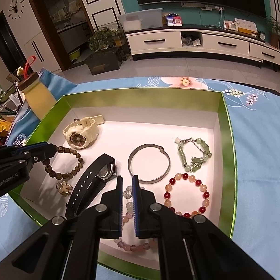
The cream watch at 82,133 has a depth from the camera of 8.4 in.
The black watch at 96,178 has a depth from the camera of 6.7 in.
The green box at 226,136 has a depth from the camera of 5.1 in.
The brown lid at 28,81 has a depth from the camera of 9.1 in.
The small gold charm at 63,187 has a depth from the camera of 7.1 in.
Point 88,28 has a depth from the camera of 99.4 in.
